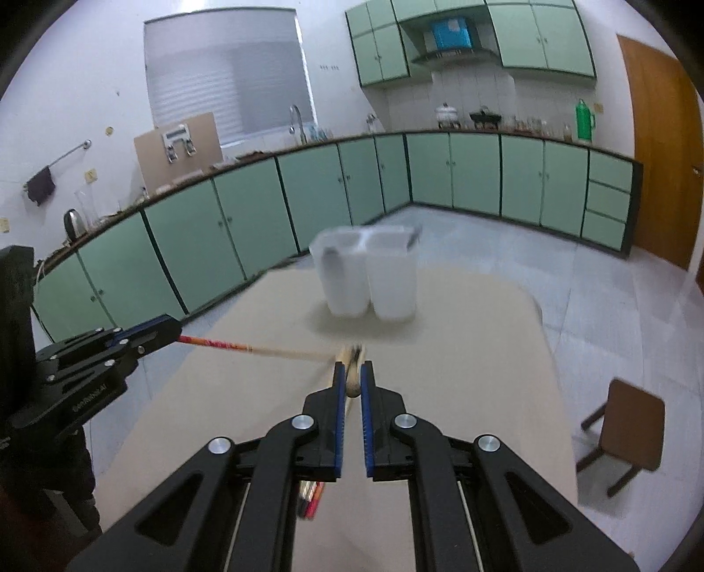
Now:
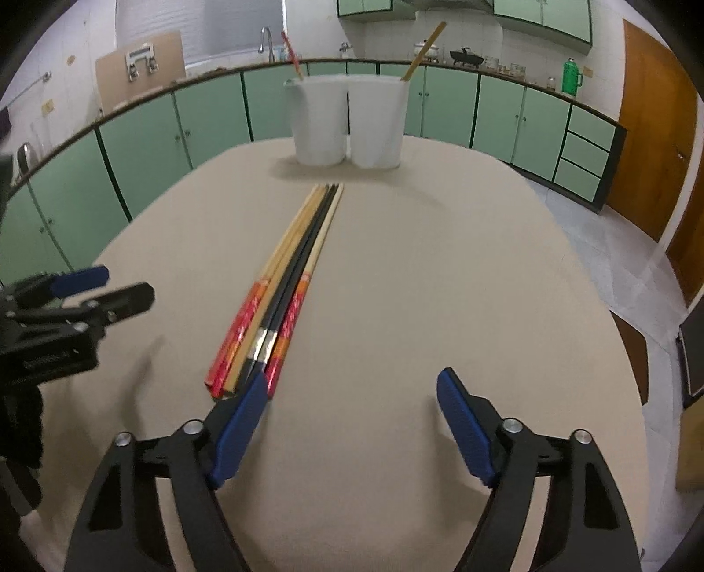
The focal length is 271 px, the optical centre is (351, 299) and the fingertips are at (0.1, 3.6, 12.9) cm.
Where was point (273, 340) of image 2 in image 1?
[313, 488]
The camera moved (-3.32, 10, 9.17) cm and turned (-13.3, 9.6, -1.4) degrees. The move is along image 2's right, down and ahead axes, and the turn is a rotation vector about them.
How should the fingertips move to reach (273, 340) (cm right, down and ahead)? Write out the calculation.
Match in image 1: (313, 488)
Lens distortion: too large to triangulate
Estimated depth: about 13.6 cm
Right of the camera: about -4.1 cm
Down from the camera: about 2.1 cm
From the fingertips = (right, down, depth) - fingertips = (-4.1, 2.1, 13.6) - (0.1, 3.6, 12.9) = (-4.2, -1.5, 0.7) cm
Between the fingers? maybe
